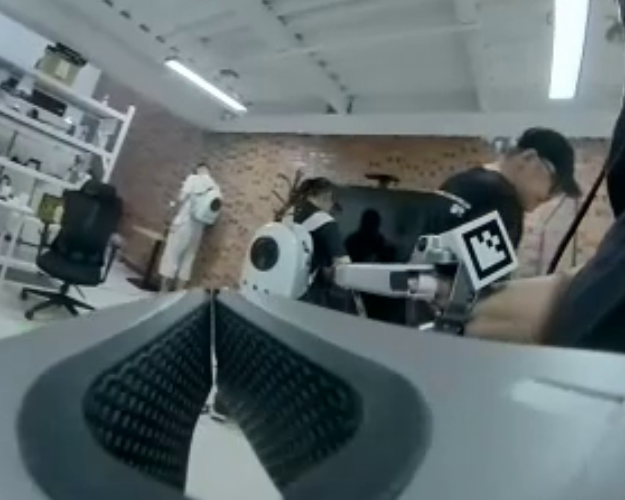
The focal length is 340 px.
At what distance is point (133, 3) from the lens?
224.1cm

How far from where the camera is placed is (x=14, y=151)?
2.93 metres

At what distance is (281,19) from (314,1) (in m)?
0.40

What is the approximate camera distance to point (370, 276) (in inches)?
14.72

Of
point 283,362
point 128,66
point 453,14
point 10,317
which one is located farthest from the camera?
point 128,66

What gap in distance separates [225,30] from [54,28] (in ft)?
5.89

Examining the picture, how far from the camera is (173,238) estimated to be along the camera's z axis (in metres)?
3.47

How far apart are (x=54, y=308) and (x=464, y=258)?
2884mm

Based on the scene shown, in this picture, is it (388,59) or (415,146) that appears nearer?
(388,59)

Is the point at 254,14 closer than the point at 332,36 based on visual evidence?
Yes

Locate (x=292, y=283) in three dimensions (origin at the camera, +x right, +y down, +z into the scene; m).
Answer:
(-0.095, 0.163, 1.734)

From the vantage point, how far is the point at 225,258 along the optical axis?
4091 mm

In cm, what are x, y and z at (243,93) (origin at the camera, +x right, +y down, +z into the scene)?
(-83.9, -199.9, 400.5)

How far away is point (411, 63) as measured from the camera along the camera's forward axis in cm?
275.7

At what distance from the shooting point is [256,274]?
1779 millimetres

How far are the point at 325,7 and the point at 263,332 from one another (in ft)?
8.93

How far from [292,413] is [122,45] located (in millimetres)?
4048

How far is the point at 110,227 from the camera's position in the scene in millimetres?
2558

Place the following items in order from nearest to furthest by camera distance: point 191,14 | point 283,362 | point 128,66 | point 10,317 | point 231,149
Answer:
point 283,362
point 10,317
point 191,14
point 128,66
point 231,149

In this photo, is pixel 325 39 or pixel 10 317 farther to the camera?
pixel 325 39

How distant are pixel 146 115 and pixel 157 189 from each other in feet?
5.75

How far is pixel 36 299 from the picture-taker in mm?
2233

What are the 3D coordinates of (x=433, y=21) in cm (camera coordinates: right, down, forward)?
(100.2, -156.3, 215.8)
